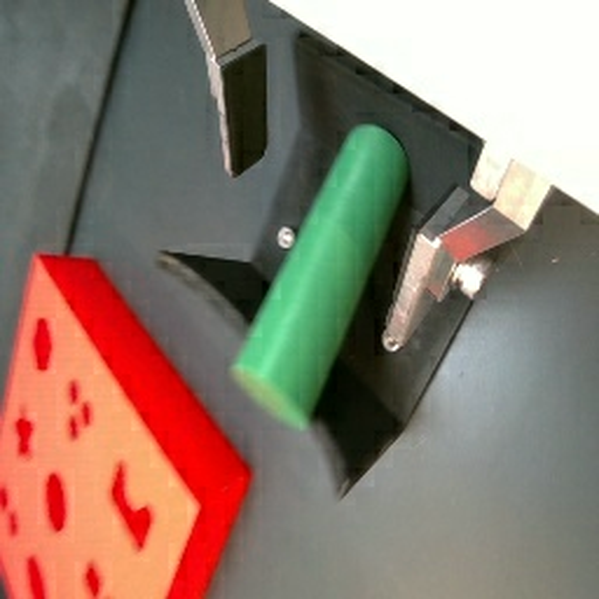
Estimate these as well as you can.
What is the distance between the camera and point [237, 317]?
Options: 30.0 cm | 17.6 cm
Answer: 17.6 cm
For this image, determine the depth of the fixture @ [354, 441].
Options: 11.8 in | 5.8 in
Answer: 5.8 in
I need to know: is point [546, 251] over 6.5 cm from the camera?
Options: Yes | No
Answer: Yes
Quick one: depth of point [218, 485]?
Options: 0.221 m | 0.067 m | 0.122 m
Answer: 0.221 m
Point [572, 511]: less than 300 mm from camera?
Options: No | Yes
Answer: Yes
